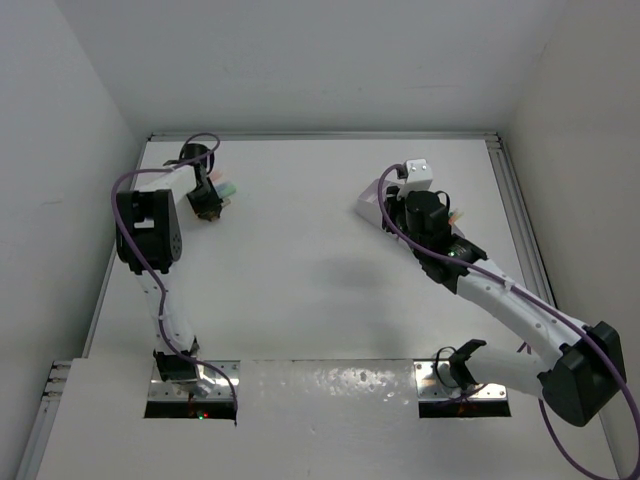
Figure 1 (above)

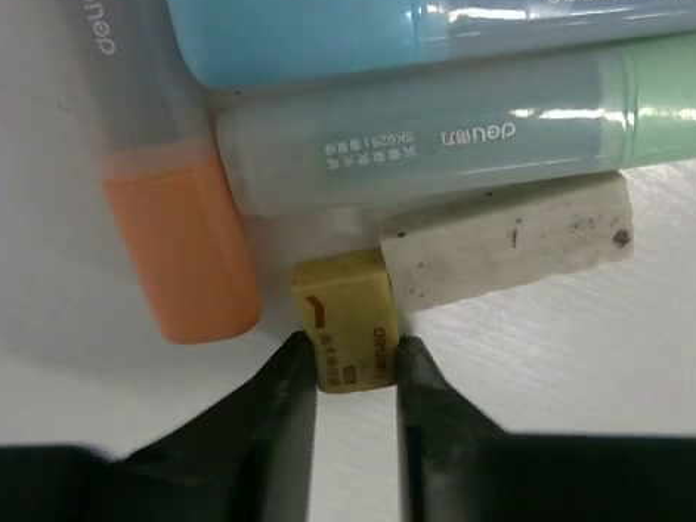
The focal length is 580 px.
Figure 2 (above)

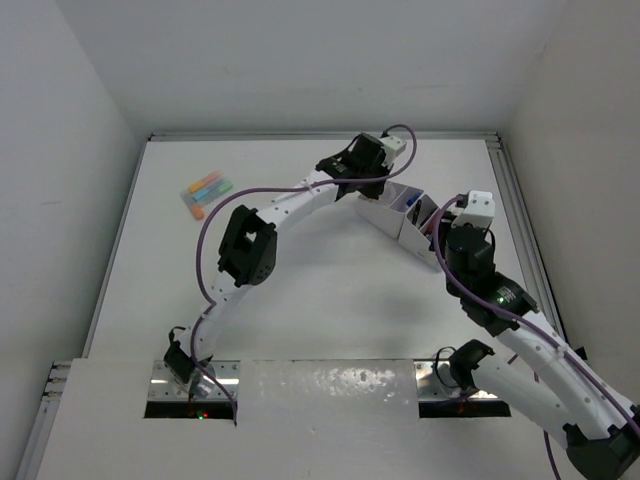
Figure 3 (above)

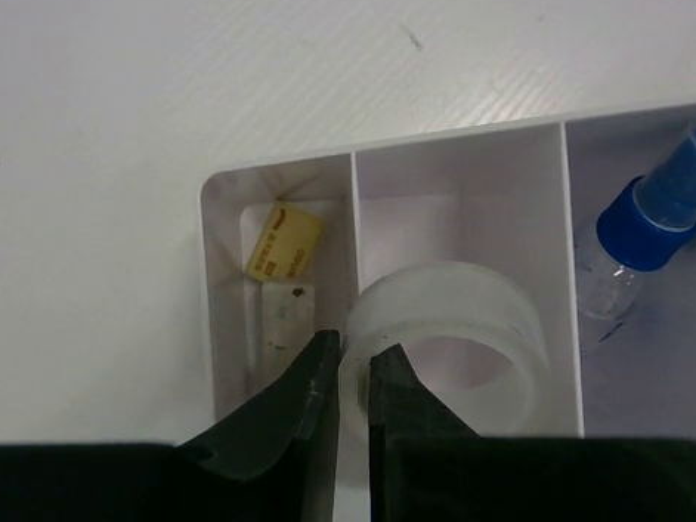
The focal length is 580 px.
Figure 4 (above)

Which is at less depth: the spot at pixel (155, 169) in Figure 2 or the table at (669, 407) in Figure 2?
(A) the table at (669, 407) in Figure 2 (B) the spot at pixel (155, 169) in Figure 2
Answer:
(B) the spot at pixel (155, 169) in Figure 2
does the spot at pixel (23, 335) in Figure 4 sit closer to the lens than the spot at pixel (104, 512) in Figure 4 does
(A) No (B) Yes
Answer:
(A) No
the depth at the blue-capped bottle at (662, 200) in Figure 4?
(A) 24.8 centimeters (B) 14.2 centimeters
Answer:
(B) 14.2 centimeters
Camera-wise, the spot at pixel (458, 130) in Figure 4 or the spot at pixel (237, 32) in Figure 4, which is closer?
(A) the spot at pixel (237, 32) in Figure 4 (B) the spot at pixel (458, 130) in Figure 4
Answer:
(B) the spot at pixel (458, 130) in Figure 4
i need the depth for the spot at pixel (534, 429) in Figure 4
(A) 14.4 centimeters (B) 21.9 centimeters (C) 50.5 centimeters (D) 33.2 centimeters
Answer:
(A) 14.4 centimeters
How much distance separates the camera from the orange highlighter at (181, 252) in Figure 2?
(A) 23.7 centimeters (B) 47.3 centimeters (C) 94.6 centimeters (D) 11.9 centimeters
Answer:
(D) 11.9 centimeters
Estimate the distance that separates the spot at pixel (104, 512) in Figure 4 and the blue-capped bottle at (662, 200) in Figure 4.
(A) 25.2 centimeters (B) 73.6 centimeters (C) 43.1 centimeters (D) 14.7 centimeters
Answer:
(D) 14.7 centimeters
